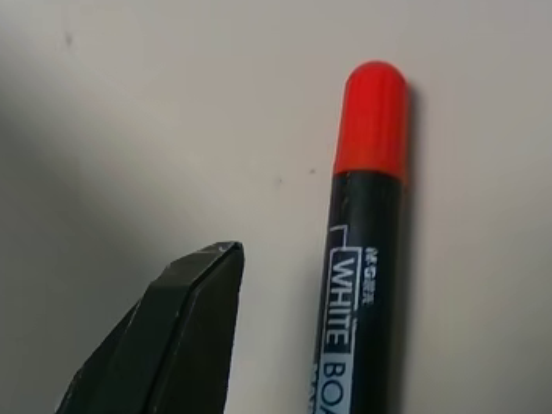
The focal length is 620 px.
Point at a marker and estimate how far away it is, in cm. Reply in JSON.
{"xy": [346, 410], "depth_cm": 13.5}
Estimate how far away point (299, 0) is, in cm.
17.9
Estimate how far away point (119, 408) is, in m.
0.077
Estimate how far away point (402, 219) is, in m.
0.157
